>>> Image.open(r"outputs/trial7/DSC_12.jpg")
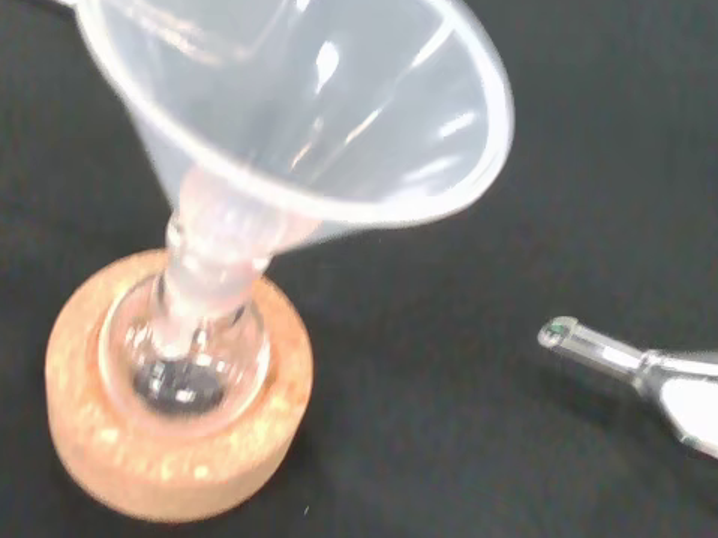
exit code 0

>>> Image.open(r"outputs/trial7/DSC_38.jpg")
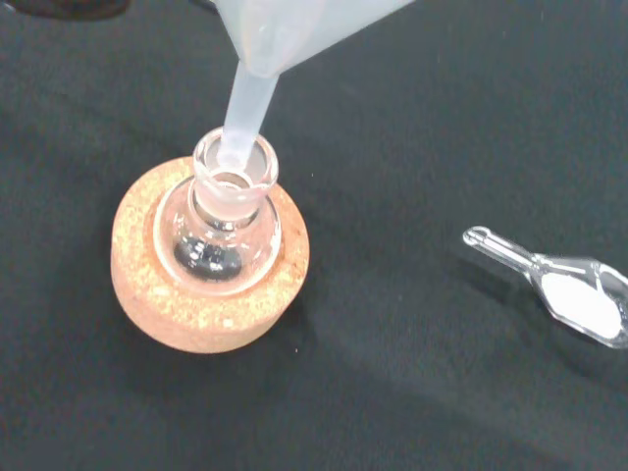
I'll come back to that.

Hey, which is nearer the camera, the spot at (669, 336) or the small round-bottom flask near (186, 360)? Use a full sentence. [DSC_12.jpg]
Of the spot at (669, 336) and the small round-bottom flask near (186, 360), nearest the camera position is the small round-bottom flask near (186, 360).
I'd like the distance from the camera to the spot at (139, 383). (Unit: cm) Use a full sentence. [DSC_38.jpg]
The depth of the spot at (139, 383) is 23.3 centimetres.
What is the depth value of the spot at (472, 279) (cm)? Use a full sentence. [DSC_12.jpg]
The image puts the spot at (472, 279) at a depth of 35.4 centimetres.
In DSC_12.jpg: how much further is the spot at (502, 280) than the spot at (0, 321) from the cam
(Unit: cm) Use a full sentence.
The depth of the spot at (502, 280) exceeds that of the spot at (0, 321) by 6.4 centimetres.
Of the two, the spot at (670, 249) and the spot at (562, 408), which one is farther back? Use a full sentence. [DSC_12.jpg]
When the spot at (670, 249) and the spot at (562, 408) are compared by camera distance, the farther is the spot at (670, 249).
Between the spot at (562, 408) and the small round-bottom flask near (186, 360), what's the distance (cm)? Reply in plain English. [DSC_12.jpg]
Straight-line distance, the spot at (562, 408) to the small round-bottom flask near (186, 360): 14.5 centimetres.
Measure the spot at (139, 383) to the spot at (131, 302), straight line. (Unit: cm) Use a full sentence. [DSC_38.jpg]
A string stretched from the spot at (139, 383) to the spot at (131, 302) would measure 3.2 centimetres.
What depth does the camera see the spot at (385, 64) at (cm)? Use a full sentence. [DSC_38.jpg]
The camera is separated from the spot at (385, 64) by 36.1 centimetres.
